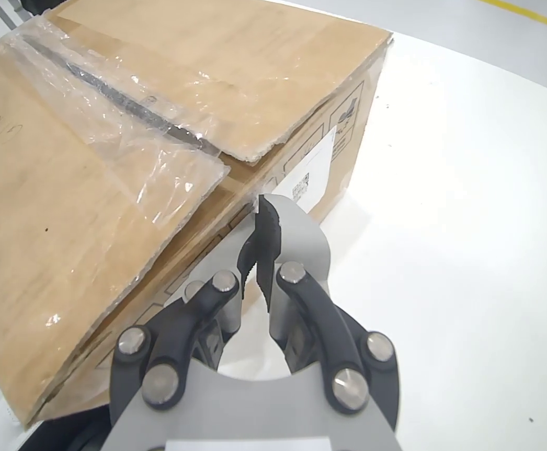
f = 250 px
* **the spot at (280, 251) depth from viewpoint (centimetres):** 9.9
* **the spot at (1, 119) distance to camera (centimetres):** 13.9
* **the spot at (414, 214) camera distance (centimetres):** 26.1
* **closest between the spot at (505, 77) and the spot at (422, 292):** spot at (422, 292)
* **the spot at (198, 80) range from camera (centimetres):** 12.9
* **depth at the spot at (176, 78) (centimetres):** 13.2
